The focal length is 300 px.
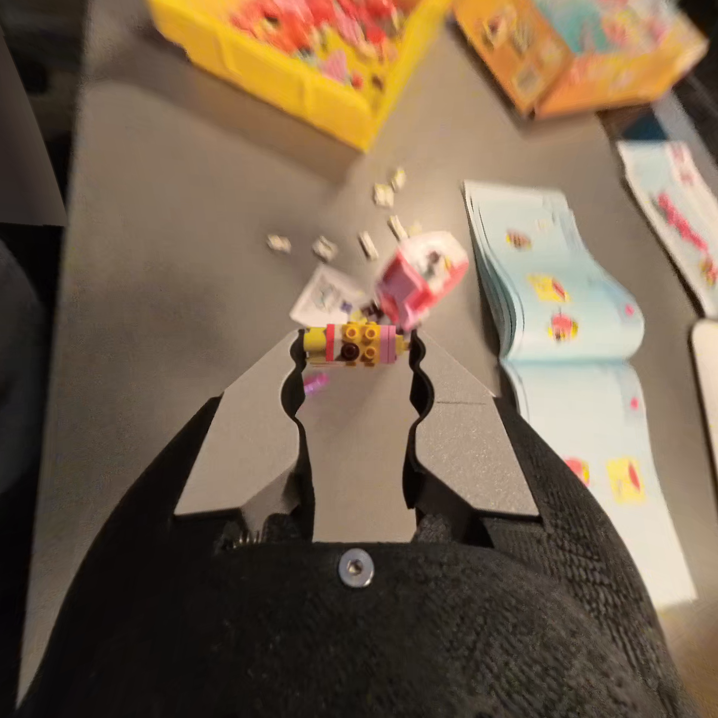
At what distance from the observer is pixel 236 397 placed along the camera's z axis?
0.093 metres

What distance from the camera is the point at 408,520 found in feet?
0.680

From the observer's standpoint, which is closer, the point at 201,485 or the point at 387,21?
the point at 201,485

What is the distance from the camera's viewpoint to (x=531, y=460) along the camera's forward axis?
73 mm

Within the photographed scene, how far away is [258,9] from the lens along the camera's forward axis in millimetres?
319

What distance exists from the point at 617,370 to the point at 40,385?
0.499 meters

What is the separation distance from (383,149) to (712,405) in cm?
40.3

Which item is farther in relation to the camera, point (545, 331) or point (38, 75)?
point (38, 75)

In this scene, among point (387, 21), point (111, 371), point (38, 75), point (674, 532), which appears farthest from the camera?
point (38, 75)

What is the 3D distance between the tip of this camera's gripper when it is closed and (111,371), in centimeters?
17.1

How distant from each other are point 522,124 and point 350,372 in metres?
0.380

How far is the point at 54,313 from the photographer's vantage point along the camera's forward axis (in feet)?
0.901

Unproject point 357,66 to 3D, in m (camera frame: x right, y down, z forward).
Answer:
(-0.002, -0.318, 0.328)

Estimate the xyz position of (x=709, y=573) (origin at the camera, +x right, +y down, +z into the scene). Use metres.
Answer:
(0.278, 0.170, 0.239)

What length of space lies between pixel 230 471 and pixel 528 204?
381 mm

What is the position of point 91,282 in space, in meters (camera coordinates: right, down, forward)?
(-0.189, -0.054, 0.213)

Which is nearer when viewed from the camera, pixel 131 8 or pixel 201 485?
pixel 201 485

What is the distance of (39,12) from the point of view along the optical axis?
116.3 centimetres

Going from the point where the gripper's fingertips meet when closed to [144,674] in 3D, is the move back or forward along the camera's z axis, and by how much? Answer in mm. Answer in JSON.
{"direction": "back", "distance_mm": 114}

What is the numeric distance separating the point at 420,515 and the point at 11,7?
2.146 meters

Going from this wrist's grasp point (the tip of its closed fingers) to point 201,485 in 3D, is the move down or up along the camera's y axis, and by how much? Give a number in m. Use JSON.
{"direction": "down", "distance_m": 0.042}

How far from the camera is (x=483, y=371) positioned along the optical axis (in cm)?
25.3

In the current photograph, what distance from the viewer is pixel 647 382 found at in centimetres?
28.3

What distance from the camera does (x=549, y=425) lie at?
0.242m

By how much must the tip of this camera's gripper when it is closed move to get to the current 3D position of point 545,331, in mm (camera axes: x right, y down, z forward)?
(152, -9, 92)

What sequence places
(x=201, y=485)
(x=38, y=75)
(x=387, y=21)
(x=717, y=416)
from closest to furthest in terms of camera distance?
1. (x=201, y=485)
2. (x=717, y=416)
3. (x=387, y=21)
4. (x=38, y=75)

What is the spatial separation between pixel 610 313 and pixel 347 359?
257 mm
